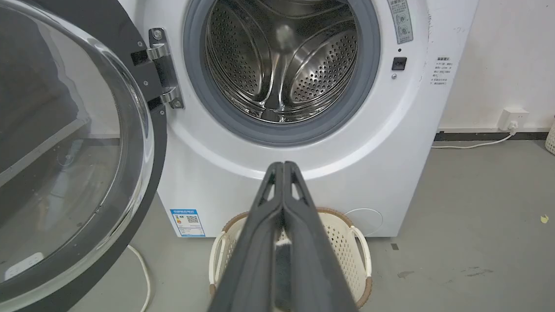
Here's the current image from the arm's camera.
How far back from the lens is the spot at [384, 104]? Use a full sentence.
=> In camera coordinates, the spot at [384, 104] has a depth of 44.3 centimeters.
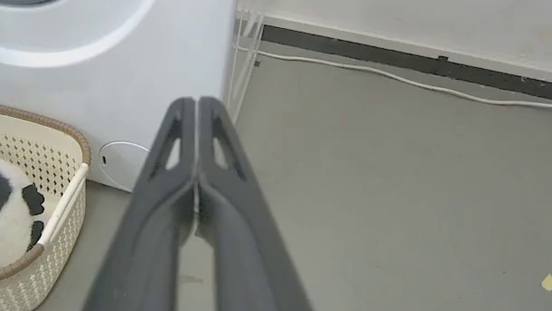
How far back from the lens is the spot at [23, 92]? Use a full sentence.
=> In camera coordinates, the spot at [23, 92] has a depth of 54.9 centimeters.
